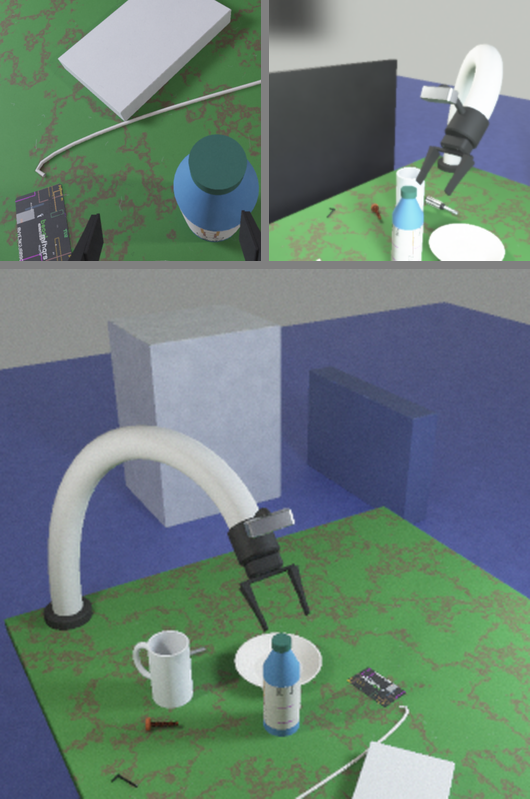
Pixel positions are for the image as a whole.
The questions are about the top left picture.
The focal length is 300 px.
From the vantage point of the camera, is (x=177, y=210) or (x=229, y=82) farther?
(x=229, y=82)

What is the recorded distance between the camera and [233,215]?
17.7cm

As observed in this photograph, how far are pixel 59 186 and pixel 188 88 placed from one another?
0.616 feet

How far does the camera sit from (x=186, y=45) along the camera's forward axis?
0.362m

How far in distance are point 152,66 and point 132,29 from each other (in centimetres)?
6.6

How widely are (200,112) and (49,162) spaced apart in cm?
18.5

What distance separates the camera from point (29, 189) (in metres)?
0.357

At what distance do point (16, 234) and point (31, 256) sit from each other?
1.18 inches

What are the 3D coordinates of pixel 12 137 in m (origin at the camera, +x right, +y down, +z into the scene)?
(-0.143, 0.009, 0.392)

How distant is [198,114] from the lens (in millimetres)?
346

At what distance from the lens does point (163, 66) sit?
14.04 inches

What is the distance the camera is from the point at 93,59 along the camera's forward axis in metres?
0.385

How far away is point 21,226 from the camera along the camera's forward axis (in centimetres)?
34.0

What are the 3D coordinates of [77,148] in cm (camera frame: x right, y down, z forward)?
(-6.1, 2.1, 36.5)

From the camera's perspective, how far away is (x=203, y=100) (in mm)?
352

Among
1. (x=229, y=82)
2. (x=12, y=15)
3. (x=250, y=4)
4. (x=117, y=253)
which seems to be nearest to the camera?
(x=117, y=253)

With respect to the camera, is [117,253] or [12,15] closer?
[117,253]
